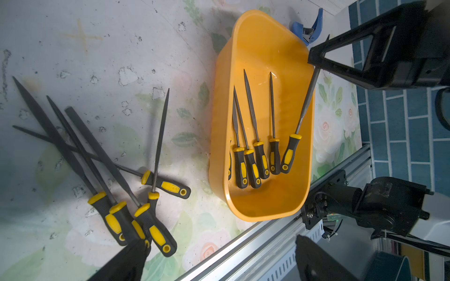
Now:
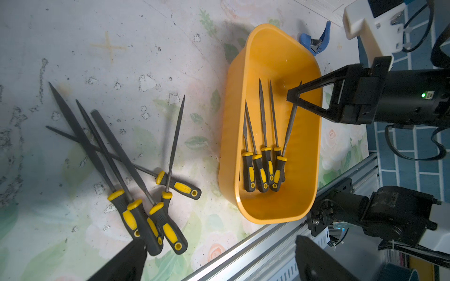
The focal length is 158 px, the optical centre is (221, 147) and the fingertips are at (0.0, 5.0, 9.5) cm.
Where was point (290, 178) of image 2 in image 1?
[283, 172]
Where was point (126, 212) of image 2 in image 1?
[109, 216]
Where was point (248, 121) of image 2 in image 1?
[238, 115]
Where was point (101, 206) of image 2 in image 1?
[82, 210]
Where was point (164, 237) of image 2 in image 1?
[151, 240]
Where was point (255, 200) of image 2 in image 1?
[247, 197]
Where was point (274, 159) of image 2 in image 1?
[268, 153]
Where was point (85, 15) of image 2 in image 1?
[53, 1]
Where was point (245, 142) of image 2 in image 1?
[236, 137]
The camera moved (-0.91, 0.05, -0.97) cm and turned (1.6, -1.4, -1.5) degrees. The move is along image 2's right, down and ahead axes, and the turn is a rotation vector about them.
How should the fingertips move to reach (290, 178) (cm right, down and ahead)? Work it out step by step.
Same point in image 1: (283, 172)
Lens distortion: small
Without the rotation = (283, 172) rotated by (-1.6, 1.4, 1.5) degrees = (287, 179)
Shift in x = 287 - 290 = -3 px, too small to triangulate
Estimated depth ≈ 28.7 cm
Right of the camera ≈ 12.6 cm
Down from the camera ≈ 5.3 cm
Offset = (right, down, depth) - fingertips = (12.6, 5.3, 28.7) - (0.0, 5.0, 9.5) = (12.6, 0.3, 19.2) cm
Between the fingers? no
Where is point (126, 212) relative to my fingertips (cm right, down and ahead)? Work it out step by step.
Same point in image 1: (109, 216)
Lens distortion: small
Without the rotation = (109, 216) rotated by (-1.6, 1.4, 1.5) degrees = (112, 217)
Shift in x = 112 - 126 = -14 px
Pixels from centre = 112 - 221 = -109 px
Depth = (focal length · move right - pixels from centre · move ahead) / shift = (158 · (-0.91) - (-109) · (-0.97)) / (-14) = (-143.78 - 105.73) / (-14) = -249.51 / (-14) = 17.8 cm
Right of the camera ≈ -10.6 cm
Down from the camera ≈ 7.0 cm
Offset = (right, down, depth) - fingertips = (-10.6, 7.0, 17.8) - (0.0, 5.0, 9.5) = (-10.6, 2.0, 8.3) cm
Between the fingers? no
